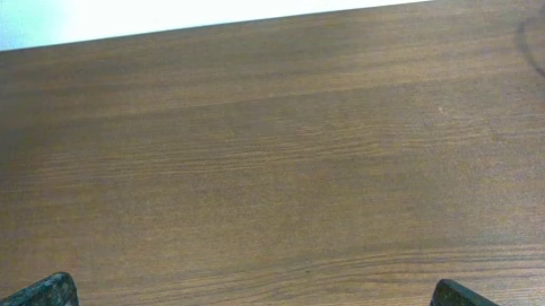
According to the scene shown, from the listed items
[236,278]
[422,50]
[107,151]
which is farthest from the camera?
[422,50]

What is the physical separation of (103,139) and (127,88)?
0.09m

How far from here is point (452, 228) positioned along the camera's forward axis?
1.479ft

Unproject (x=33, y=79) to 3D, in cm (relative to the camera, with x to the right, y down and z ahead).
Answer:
(-38.3, -11.8, 57.5)

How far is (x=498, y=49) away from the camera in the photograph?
0.55 meters

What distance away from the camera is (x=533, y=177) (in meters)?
0.47

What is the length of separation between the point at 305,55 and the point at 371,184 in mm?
221

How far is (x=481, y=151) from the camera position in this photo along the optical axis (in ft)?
1.61

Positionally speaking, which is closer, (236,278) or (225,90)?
(236,278)

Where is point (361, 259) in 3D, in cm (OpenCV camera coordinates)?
(10.7, 12.8, 44.1)

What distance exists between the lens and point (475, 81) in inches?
20.98

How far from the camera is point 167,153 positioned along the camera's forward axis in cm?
51.1

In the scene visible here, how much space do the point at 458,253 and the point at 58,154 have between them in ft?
1.81

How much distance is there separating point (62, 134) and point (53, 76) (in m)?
0.11

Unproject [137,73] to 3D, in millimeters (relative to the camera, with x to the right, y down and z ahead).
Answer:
(-211, -123, 569)

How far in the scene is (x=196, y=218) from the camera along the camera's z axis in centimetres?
47.1

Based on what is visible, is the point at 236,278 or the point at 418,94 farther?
the point at 418,94

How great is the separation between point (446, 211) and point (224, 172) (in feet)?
0.94

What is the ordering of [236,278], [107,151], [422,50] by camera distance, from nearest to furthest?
[236,278], [107,151], [422,50]

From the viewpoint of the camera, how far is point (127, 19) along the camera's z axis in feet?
1.88

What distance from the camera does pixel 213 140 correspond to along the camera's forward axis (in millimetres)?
516

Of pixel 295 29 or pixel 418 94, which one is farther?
pixel 295 29

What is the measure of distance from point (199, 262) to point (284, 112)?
0.23 m
